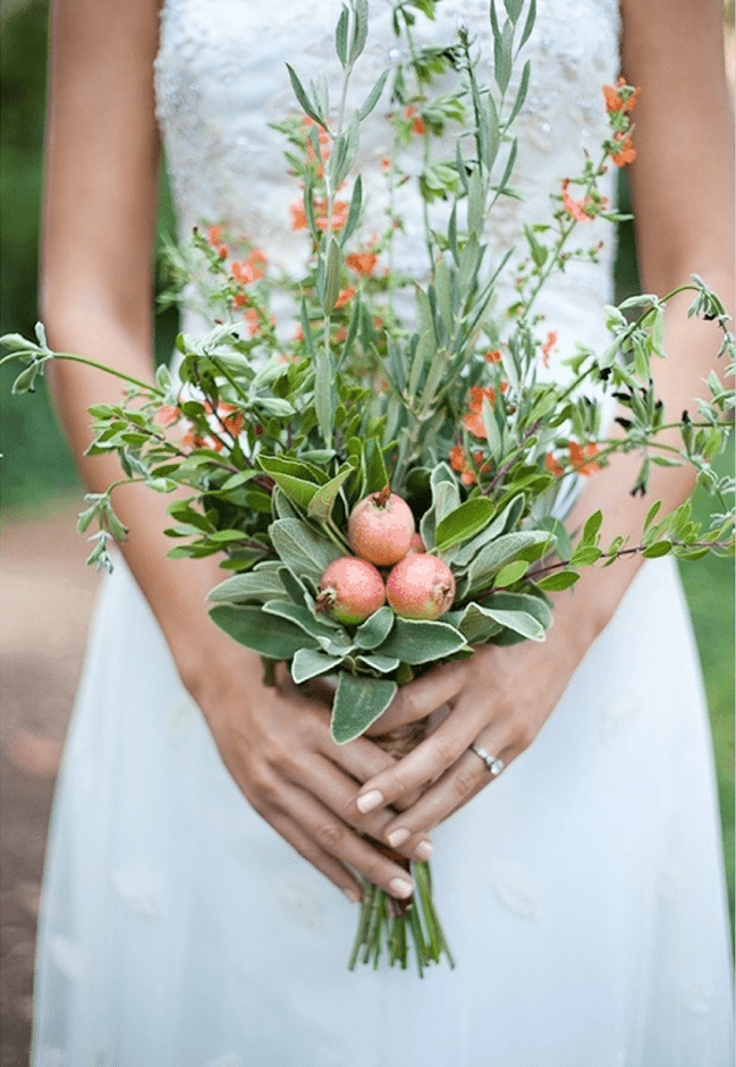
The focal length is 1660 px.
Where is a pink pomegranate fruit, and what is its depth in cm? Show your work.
Location: (381, 527)
Edges: (377, 564), (386, 485)
Size in the image = √((386 − 377)² + (564 − 485)²) = 80 px
True size ≈ 3.9 cm
Distance = focal length × true size / size in the image = 1660 × 3.9 / 80 = 80.9 cm
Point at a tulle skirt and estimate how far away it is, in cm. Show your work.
Location: (508, 882)
Edges: (43, 899), (718, 871)
Size in the image = √((718 − 43)² + (899 − 871)²) = 676 px
True size ≈ 44.0 cm
Distance = focal length × true size / size in the image = 1660 × 44.0 / 676 = 108.0 cm
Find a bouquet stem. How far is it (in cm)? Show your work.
Location: (396, 913)
Edges: (398, 965), (405, 727)
Size in the image = √((405 − 398)² + (965 − 727)²) = 238 px
True size ≈ 13.7 cm
Distance = focal length × true size / size in the image = 1660 × 13.7 / 238 = 95.6 cm
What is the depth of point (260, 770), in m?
0.935
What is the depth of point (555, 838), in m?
1.056
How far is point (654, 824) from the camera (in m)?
1.097
